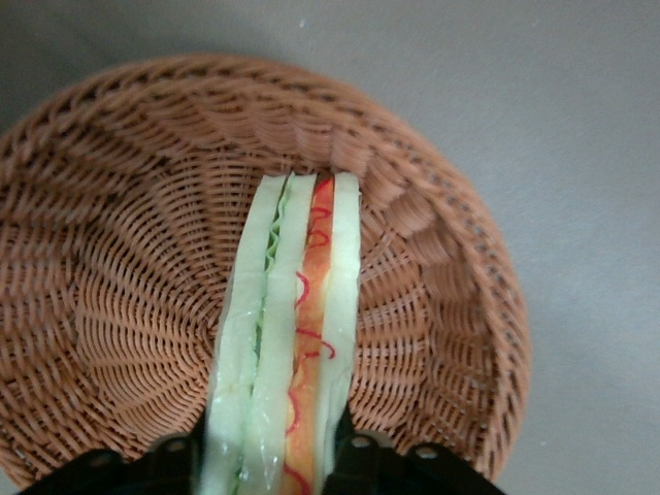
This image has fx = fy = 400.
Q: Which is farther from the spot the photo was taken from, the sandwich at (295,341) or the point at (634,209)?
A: point at (634,209)
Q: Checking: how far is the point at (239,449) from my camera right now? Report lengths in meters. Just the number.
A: 0.125
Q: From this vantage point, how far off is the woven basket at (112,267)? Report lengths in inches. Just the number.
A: 8.8
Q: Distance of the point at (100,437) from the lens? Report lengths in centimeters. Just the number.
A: 22.7
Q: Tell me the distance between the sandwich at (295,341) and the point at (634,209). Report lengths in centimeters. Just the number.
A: 19.5
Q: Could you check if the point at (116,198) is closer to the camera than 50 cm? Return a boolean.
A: True
